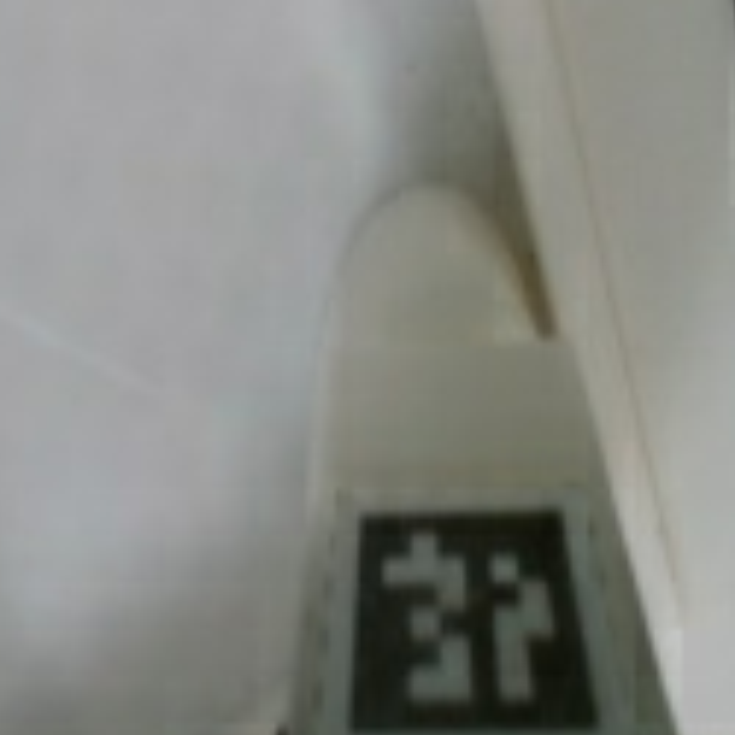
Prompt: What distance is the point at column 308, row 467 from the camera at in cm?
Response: 15.4 centimeters.

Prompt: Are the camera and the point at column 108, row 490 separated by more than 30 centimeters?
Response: No.

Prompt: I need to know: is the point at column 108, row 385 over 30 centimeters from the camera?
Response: No.

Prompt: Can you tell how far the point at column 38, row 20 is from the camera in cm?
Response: 13.6 centimeters.

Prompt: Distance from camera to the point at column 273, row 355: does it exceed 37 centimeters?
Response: No.

